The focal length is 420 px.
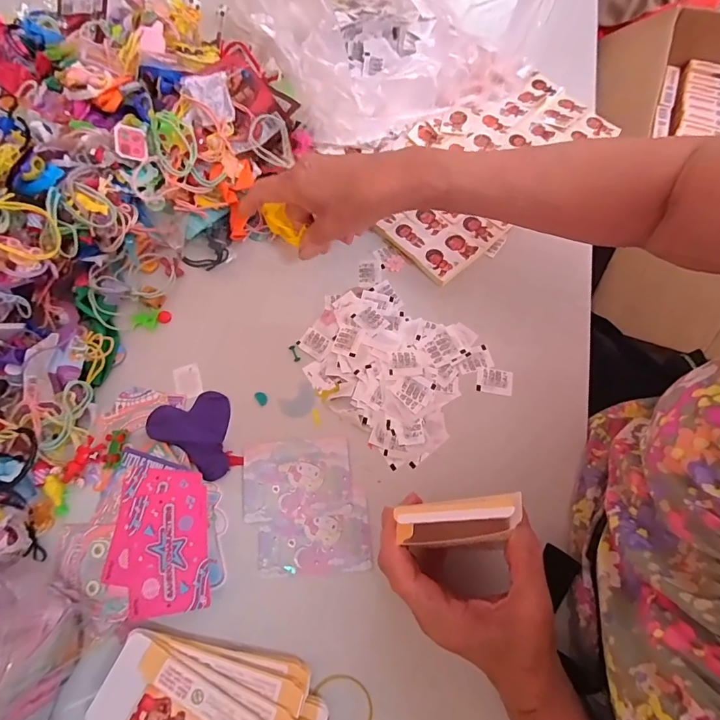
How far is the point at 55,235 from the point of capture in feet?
1.20

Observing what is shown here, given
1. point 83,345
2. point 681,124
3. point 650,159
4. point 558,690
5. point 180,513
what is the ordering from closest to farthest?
point 558,690 < point 650,159 < point 180,513 < point 83,345 < point 681,124

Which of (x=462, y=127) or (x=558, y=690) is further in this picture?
(x=462, y=127)

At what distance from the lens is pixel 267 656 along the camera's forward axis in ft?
0.98

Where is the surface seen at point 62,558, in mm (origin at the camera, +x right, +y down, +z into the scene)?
(-231, 154, 326)

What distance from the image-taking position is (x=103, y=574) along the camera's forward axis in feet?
1.05

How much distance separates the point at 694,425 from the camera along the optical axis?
23.4cm

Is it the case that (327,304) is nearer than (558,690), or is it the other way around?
(558,690)

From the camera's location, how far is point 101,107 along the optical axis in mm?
415

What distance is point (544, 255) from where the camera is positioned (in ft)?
1.43

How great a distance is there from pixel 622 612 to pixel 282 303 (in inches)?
13.74

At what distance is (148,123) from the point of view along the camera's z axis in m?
0.42

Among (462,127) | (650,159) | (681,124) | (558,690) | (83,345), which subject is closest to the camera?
(558,690)

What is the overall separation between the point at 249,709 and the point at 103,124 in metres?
0.50

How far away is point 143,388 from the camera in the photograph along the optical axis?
0.38m

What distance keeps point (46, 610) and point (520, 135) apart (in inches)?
23.54

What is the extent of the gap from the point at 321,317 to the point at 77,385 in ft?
0.71

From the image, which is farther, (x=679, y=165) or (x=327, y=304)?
(x=327, y=304)

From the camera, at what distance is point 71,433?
35.1cm

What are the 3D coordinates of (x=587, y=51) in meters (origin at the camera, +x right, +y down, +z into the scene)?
(0.422, -0.572, 0.780)

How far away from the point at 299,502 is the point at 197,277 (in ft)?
0.79

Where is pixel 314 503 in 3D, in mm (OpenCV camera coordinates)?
(-37, 117, 342)

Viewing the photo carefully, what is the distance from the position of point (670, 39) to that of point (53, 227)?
840 mm
